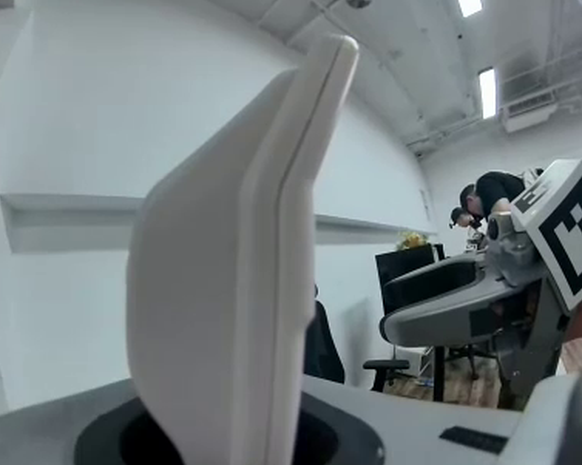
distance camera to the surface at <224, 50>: 119.8 cm.
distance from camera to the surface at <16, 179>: 35.7 cm.
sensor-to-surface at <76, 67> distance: 53.6 cm.
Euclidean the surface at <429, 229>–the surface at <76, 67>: 439.3 cm.
